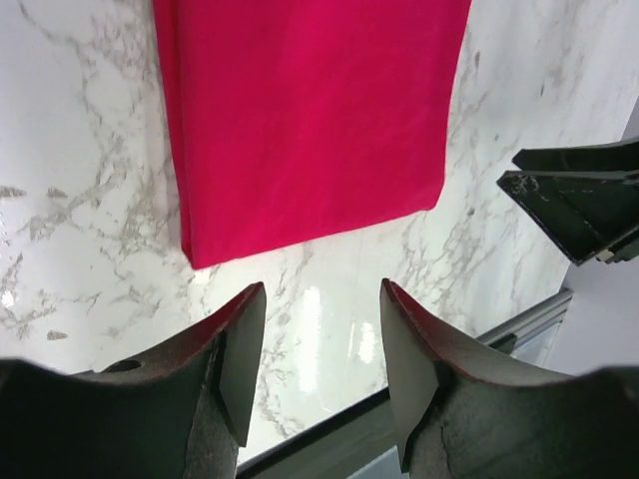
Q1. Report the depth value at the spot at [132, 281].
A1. 0.249m

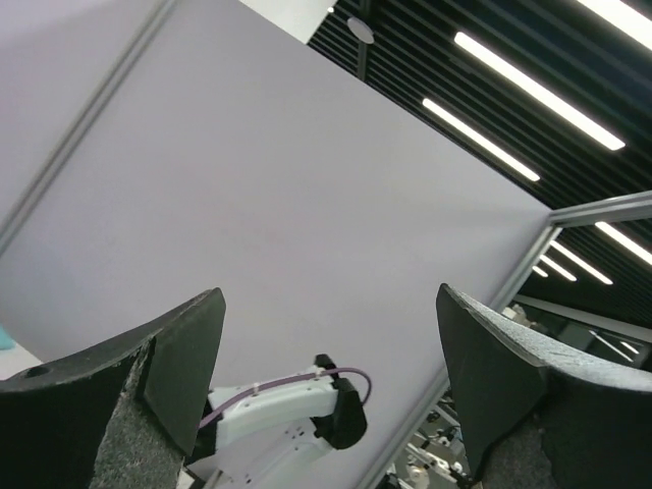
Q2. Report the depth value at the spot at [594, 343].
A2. 3.284m

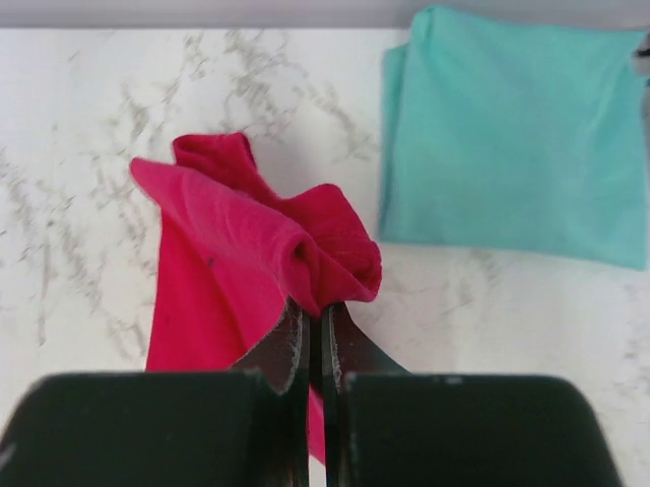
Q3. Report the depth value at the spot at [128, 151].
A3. 0.332m

